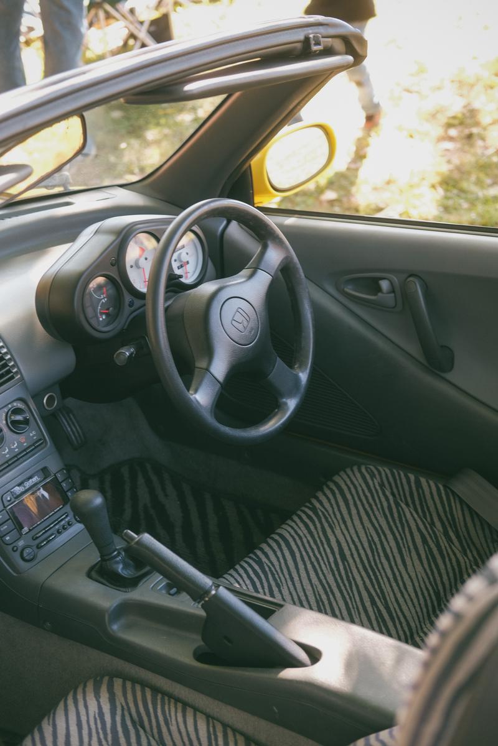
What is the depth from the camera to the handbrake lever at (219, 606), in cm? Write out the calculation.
Edges: (124, 531), (296, 667)
Real size parallel to the image plane ≈ 33.3 cm
Size in the image = √((296 − 124)² + (667 − 531)²) = 219 px
Focal length ≈ 750 px
Depth = focal length × real size ÷ size in the image = 750 × 33.3 ÷ 219 = 114.0 cm
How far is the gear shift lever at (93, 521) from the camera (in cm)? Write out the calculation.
Edges: (78, 491), (112, 558)
Real size parallel to the image plane ≈ 13.6 cm
Size in the image = √((112 − 78)² + (558 − 491)²) = 75 px
Depth = focal length × real size ÷ size in the image = 750 × 13.6 ÷ 75 = 136.0 cm
